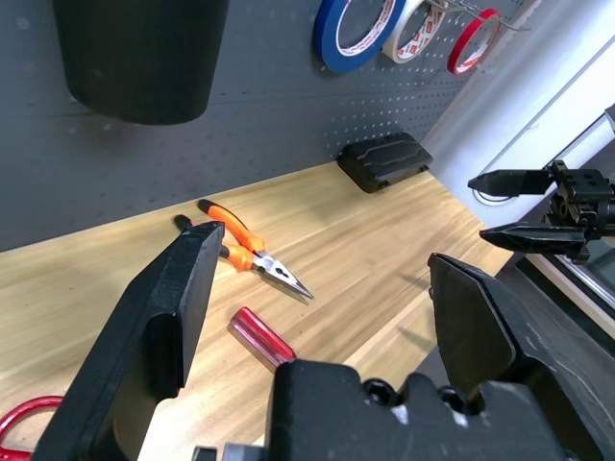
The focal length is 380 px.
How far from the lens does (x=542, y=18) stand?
0.778 m

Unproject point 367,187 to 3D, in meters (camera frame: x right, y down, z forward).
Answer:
(0.092, -0.066, 0.569)

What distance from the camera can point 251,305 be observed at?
366mm

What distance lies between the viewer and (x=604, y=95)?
2.448 ft

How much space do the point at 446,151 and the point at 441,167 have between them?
4.2cm

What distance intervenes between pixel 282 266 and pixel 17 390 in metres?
0.233

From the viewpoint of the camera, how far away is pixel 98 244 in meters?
0.342

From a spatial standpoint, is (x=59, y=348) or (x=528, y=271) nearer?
(x=59, y=348)

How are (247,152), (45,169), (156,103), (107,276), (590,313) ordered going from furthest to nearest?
(590,313) → (247,152) → (107,276) → (45,169) → (156,103)

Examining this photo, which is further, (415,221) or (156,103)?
(415,221)

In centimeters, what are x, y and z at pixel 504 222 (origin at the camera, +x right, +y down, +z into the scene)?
(52.4, -2.5, 100.0)

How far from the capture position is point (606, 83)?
2.405 feet

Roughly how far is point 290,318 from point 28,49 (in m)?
0.284

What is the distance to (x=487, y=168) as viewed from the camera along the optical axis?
0.914m

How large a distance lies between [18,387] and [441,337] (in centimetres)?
27.9

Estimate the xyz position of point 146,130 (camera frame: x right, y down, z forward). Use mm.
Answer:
(-129, -82, 306)

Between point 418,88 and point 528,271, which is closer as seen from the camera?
point 418,88

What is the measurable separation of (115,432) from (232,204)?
1.285ft

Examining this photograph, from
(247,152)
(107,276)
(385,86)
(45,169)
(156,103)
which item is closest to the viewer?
(156,103)

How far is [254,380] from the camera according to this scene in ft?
1.043

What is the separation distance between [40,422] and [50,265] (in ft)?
0.406

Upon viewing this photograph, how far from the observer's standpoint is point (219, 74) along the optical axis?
1.029 ft

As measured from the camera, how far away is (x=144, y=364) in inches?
2.89
